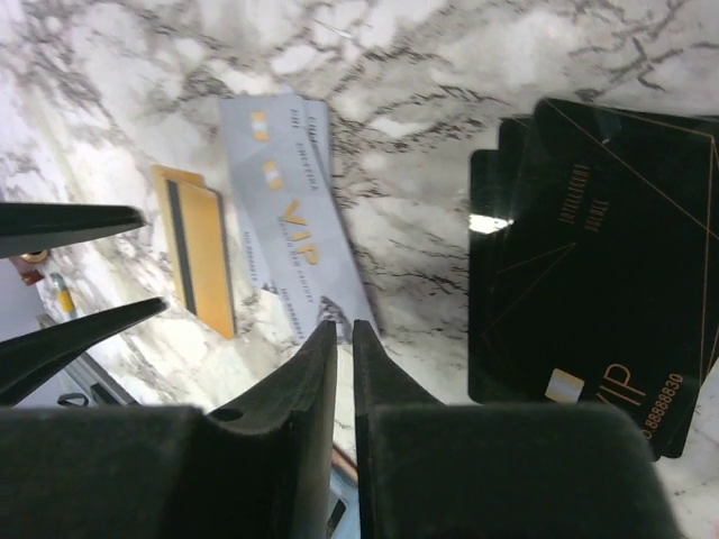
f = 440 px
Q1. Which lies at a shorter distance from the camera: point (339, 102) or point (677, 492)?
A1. point (677, 492)

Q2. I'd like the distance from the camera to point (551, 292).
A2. 0.118 meters

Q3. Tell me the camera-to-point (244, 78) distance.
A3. 0.174 meters

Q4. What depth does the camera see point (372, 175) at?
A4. 0.149 meters

